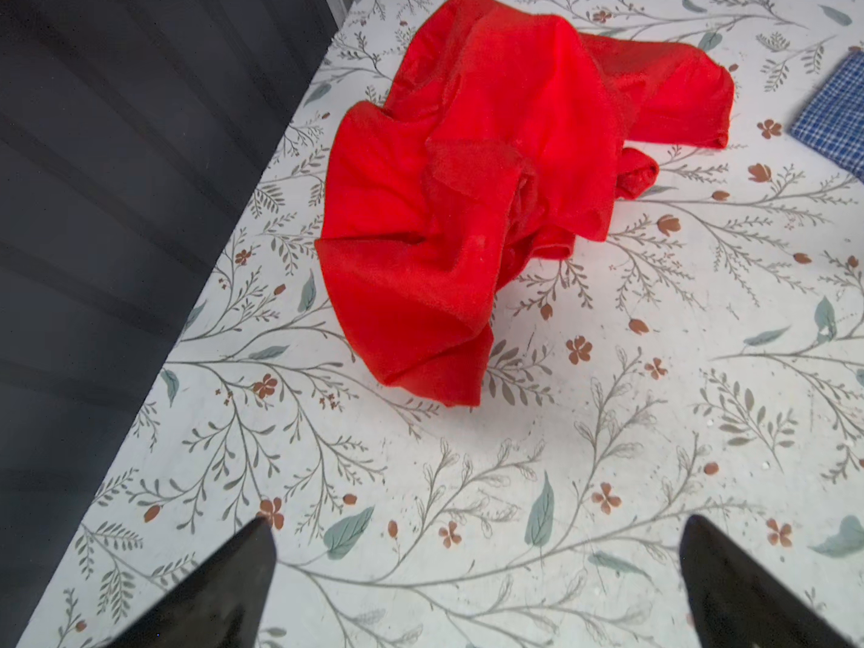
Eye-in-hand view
Operator: teleop check: sideways distance from claw to the cloth at 489,166? I need it in cm. Use signs: + is left.
Robot: -0.9
Operator: The cloth at 489,166: how far above or below the gripper axis, as the wrist camera sees it? I need it in cm. Positive means up.
Robot: +5.8
Operator: Depth to the cloth at 489,166, please. I need it in cm.
Robot: 18.5
